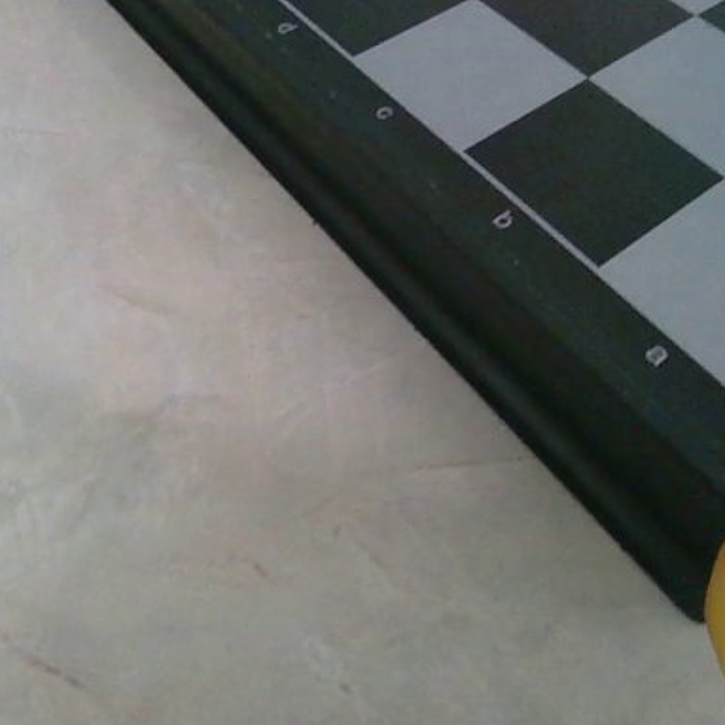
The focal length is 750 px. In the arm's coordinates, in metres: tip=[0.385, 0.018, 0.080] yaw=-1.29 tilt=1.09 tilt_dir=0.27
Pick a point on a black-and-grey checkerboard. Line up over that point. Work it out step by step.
Black-and-grey checkerboard: pixel (672, 55)
Spot straight below the gripper: (328, 677)
Offset right in the picture ≈ 0.085 m
Offset up in the picture ≈ 0.128 m
Picture right, in the arm's axes = (cos(yaw), sin(yaw)) = (cos(-1.29), sin(-1.29)) = (0.277, -0.961)
Picture up, in the arm's axes = (-sin(yaw), cos(yaw)) = (0.961, 0.277)
Move = offset right × picture right + offset up × picture up = 0.085 × (0.277, -0.961) + 0.128 × (0.961, 0.277) = (0.147, -0.046) m
Goal = tip + move = (0.385, 0.018) + (0.147, -0.046) = (0.532, -0.028) m
Distance to move = √(0.147² + (-0.046)²) = 0.154 m
Lined up before moving (within 0.02 m)? 0.154 ≥ 0.02, so no
